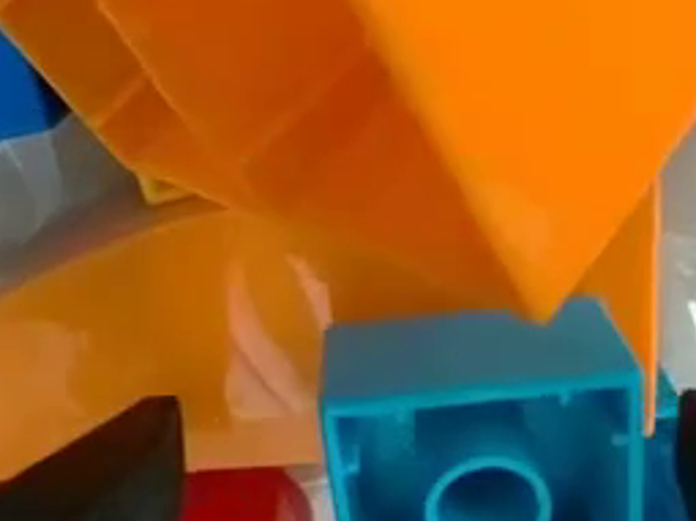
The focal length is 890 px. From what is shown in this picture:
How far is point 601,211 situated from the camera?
0.074 metres

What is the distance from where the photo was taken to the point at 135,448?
0.089m

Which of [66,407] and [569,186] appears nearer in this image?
[569,186]

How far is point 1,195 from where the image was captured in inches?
5.51

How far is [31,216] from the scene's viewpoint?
14.1 centimetres

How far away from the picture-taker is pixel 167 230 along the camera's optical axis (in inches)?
4.18

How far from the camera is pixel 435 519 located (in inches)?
3.74

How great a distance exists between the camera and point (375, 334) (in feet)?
0.340

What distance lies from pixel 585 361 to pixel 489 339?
0.038 ft

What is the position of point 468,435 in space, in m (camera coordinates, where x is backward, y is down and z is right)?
(-0.095, 0.019, 0.013)

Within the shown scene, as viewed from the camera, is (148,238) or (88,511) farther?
(148,238)

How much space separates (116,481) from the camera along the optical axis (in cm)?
8.2

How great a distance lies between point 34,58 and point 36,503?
42mm

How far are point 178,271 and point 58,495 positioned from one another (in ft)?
0.117

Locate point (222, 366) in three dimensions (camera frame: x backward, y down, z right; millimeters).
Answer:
(-112, 13, -16)

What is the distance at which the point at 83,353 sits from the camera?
11.2 centimetres

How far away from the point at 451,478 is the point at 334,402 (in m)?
0.015

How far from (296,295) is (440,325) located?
0.018 meters

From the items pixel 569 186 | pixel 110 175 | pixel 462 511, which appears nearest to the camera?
pixel 569 186

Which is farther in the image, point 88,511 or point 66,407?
point 66,407

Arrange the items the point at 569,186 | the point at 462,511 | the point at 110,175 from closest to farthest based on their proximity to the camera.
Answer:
the point at 569,186
the point at 462,511
the point at 110,175

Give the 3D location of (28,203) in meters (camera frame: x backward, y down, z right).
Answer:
(-0.140, -0.009, -0.050)
